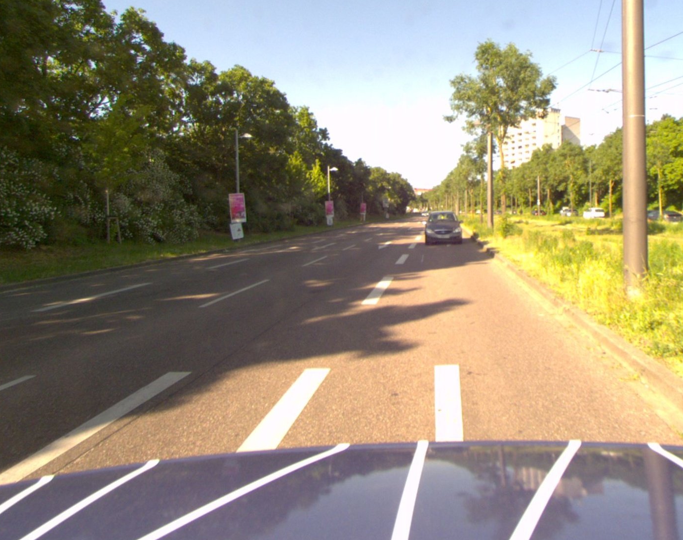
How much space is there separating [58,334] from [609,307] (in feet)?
26.7

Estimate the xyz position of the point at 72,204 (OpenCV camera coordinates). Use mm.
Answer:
(-11181, -2986, 21709)

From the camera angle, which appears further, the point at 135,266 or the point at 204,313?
the point at 135,266

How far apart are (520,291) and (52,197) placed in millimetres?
18813

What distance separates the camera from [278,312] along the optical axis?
8403 mm

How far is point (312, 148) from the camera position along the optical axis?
58.0 metres

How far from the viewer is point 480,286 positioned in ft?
31.4

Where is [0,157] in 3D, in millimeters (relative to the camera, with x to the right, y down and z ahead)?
(-12505, -4429, 19368)

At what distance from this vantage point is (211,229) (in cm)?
3040

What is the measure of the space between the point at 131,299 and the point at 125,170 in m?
12.2

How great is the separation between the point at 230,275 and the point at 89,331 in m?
5.93

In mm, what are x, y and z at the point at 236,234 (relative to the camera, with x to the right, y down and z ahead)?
(-5434, -2058, 26335)

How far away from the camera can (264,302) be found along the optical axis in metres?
9.41

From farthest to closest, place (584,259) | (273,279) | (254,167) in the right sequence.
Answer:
1. (254,167)
2. (273,279)
3. (584,259)

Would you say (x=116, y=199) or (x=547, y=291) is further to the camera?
(x=116, y=199)

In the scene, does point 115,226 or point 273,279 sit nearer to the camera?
point 273,279

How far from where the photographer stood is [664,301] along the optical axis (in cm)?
517

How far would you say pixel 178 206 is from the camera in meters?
28.4

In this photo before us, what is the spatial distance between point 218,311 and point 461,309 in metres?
4.34

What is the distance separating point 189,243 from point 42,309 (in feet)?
46.7

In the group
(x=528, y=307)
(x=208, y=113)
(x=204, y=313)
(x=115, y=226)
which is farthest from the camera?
(x=208, y=113)

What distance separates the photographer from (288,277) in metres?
12.8

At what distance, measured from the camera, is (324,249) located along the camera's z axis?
2174 centimetres
